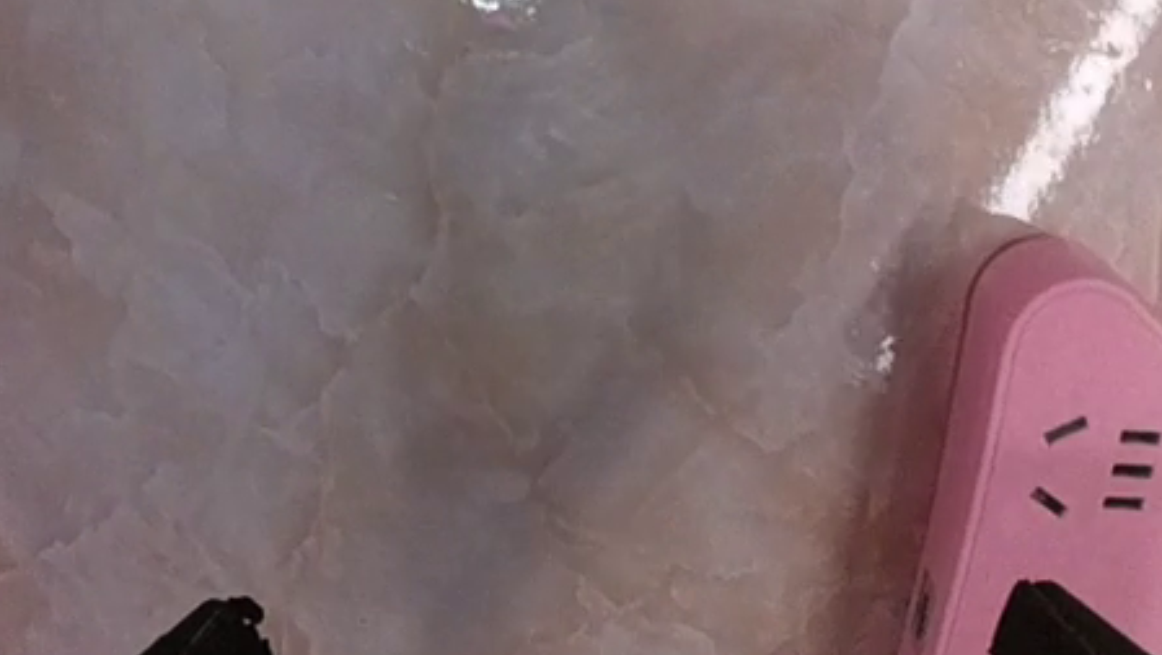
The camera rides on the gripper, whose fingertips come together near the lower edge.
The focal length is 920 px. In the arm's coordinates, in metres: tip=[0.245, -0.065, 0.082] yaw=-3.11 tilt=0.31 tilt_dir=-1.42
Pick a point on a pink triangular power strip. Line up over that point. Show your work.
Pink triangular power strip: pixel (1134, 534)
Where the gripper would land: (638, 406)
Offset right in the picture ≈ 0.089 m
Offset up in the picture ≈ -0.016 m
Picture right, in the arm's axes = (cos(yaw), sin(yaw)) = (cos(-3.11), sin(-3.11)) = (-1.000, -0.032)
Picture up, in the arm's axes = (-sin(yaw), cos(yaw)) = (0.032, -1.000)
Move = offset right * picture right + offset up * picture up = 0.089 * (-1.000, -0.032) + (-0.016) * (0.032, -1.000) = (-0.090, 0.013) m
New position = tip + move = (0.245, -0.065) + (-0.090, 0.013) = (0.155, -0.052) m
Length of the move = sqrt((-0.090)^2 + 0.013^2) = 0.091 m
Already lined up (within 0.02 m)? 0.091 >= 0.02, so no
